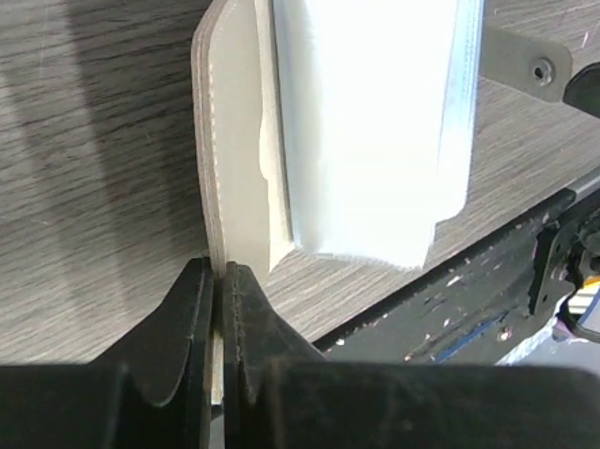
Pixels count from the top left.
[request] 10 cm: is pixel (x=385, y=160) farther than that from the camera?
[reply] Yep
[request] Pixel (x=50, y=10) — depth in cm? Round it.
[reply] About 13 cm
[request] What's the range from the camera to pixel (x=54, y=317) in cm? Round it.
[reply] About 16 cm
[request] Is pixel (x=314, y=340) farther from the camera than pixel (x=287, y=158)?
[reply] Yep
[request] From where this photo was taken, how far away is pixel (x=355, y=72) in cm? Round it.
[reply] About 16 cm
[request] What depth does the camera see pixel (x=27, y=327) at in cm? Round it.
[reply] About 16 cm
